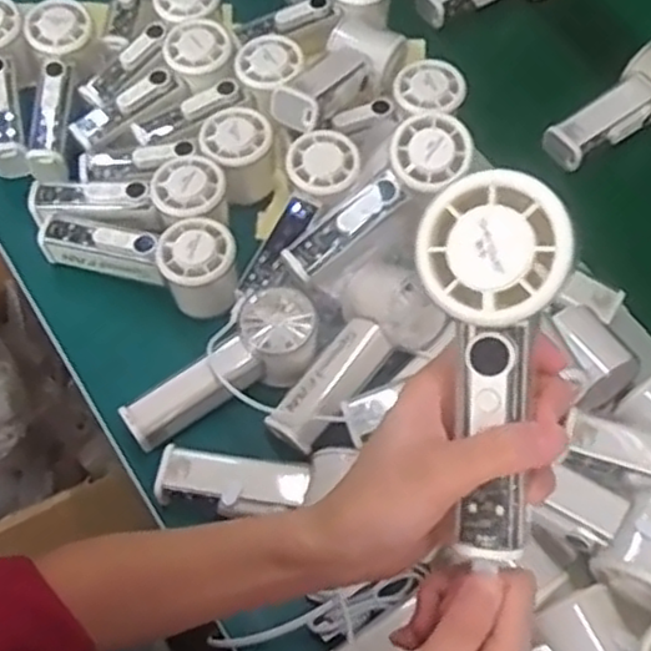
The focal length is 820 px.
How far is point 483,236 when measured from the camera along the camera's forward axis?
31.5cm

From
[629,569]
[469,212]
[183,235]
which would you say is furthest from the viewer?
[183,235]

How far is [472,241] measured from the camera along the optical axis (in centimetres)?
31.6

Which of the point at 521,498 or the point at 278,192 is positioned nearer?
the point at 521,498

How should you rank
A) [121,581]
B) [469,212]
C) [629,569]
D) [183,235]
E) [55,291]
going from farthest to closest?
[55,291] → [183,235] → [629,569] → [121,581] → [469,212]

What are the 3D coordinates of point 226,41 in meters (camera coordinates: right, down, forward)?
(-0.083, -0.236, 0.701)

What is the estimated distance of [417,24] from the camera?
81.5 cm

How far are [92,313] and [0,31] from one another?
247mm

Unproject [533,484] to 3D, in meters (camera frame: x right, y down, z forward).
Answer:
(0.086, 0.066, 0.345)

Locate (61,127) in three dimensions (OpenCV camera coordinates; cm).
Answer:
(-21.7, -16.2, 67.9)

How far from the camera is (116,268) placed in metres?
0.635

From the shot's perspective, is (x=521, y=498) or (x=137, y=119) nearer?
(x=521, y=498)

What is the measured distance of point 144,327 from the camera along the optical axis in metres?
0.702

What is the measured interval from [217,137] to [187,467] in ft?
0.878

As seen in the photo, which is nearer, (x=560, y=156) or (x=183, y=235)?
(x=183, y=235)

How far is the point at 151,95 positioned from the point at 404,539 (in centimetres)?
48.3

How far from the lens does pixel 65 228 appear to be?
2.057 feet

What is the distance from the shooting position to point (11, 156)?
66.7 centimetres

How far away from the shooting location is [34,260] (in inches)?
26.32

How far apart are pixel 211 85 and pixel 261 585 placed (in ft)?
1.484

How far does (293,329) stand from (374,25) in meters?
0.337

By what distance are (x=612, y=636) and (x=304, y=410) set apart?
9.27 inches

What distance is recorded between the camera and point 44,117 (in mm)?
677
